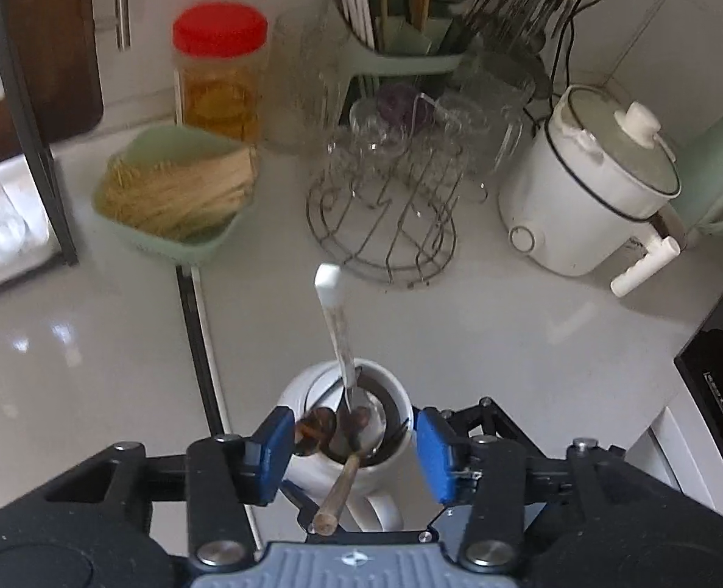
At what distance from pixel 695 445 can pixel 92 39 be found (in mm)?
822

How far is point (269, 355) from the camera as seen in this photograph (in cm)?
38.6

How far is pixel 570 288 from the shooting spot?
53.4cm

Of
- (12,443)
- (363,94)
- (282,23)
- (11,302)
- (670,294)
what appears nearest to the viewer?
(12,443)

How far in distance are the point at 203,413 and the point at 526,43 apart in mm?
616

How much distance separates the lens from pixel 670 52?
29.95 inches

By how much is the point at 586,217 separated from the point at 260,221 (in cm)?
34.5

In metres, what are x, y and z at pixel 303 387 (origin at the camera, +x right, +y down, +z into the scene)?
(-0.033, 0.054, 0.260)

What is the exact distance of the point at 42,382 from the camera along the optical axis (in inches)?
12.33

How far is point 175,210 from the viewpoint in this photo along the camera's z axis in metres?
0.368

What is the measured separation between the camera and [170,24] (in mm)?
385

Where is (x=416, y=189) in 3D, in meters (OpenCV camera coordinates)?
(0.066, -0.124, 0.533)

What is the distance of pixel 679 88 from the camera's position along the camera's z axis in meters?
0.783

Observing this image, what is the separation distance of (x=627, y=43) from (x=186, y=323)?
3.583 ft

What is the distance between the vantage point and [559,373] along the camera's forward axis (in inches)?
18.26

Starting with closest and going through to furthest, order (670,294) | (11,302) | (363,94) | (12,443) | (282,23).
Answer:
1. (12,443)
2. (11,302)
3. (282,23)
4. (363,94)
5. (670,294)

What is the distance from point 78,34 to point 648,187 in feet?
1.807

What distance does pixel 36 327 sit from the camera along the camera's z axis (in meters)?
0.333

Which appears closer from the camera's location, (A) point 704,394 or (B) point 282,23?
(B) point 282,23

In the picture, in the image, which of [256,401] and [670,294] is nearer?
[256,401]

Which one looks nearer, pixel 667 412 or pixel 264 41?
pixel 264 41

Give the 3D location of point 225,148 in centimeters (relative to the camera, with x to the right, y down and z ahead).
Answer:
(-13.3, -14.4, 42.2)

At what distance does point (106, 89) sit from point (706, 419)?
34.37 inches
